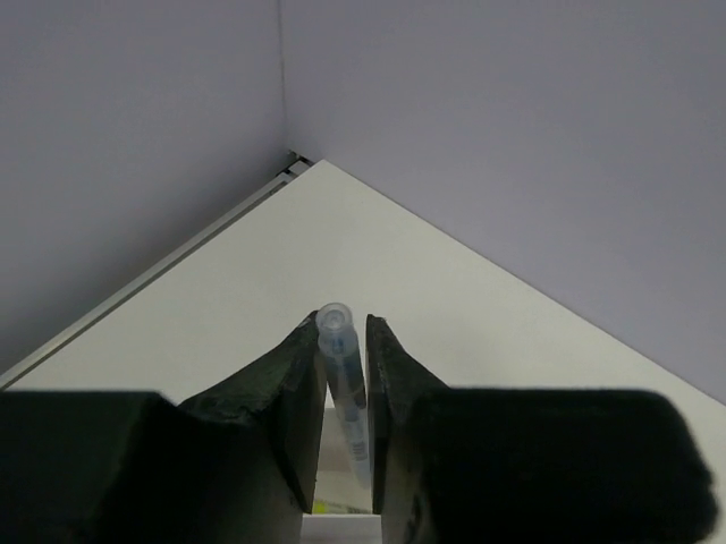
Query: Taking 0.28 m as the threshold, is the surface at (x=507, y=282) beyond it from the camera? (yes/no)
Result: yes
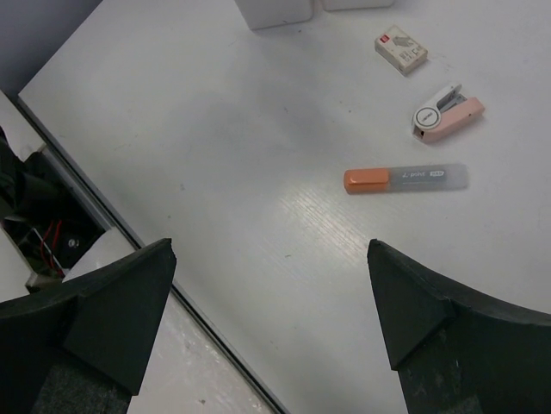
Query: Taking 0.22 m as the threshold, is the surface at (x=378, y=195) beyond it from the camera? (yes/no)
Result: yes
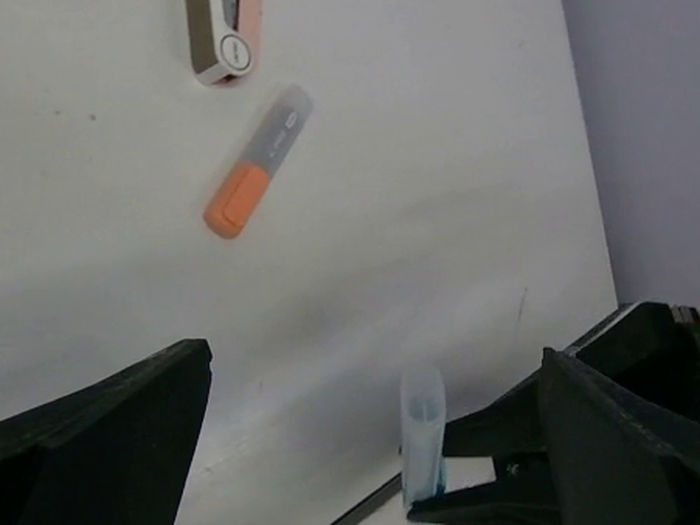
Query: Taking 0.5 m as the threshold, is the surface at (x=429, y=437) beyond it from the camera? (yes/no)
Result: no
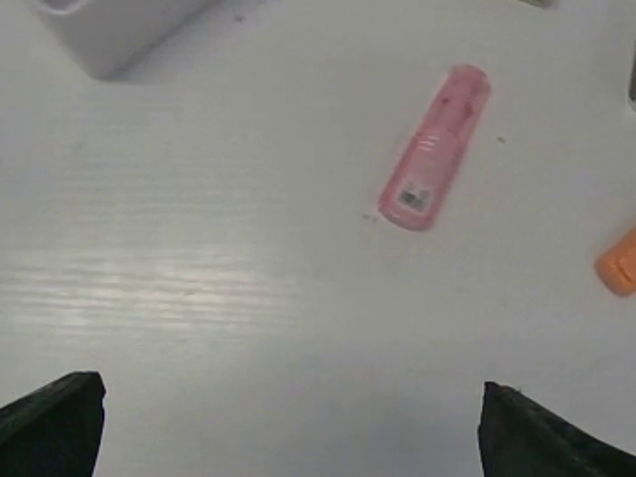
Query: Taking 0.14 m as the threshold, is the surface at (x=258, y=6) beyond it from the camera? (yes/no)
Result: yes
